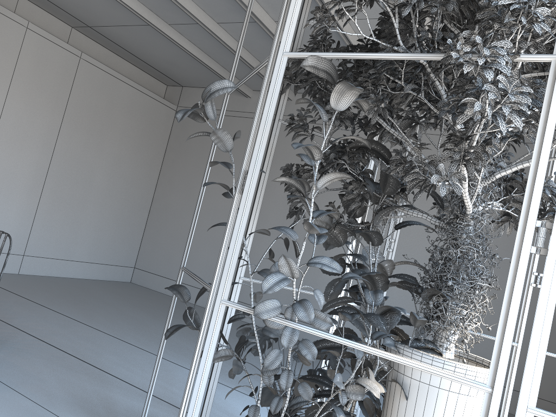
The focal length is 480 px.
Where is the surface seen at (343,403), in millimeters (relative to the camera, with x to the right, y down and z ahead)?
(303, 901, 2228)

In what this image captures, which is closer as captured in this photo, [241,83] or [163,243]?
[241,83]

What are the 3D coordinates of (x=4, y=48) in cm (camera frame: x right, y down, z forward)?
(-404, -236, 710)

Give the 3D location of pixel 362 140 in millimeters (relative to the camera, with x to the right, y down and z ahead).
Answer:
(322, -260, 1839)

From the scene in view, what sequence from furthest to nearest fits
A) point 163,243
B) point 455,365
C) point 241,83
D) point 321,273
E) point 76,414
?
point 163,243 → point 321,273 → point 76,414 → point 241,83 → point 455,365

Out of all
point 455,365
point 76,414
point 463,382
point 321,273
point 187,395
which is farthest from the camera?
point 321,273

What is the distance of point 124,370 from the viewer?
14.4 feet

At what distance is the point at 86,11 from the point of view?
24.9 ft

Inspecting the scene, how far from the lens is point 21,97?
745 centimetres

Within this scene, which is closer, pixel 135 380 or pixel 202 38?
pixel 135 380

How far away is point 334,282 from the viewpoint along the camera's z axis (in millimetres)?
2949

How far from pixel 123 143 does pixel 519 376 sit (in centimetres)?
771

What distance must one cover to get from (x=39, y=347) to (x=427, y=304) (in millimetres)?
3687

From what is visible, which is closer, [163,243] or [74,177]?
[74,177]

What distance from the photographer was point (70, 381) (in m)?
3.82

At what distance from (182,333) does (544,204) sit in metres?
4.94

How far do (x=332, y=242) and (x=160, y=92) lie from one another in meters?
8.58

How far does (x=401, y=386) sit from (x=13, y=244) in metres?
7.26

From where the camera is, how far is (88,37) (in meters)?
8.77

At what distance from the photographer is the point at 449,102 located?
7.90ft

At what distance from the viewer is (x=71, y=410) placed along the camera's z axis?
130 inches

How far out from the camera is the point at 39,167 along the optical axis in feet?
25.9

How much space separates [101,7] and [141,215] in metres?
4.19
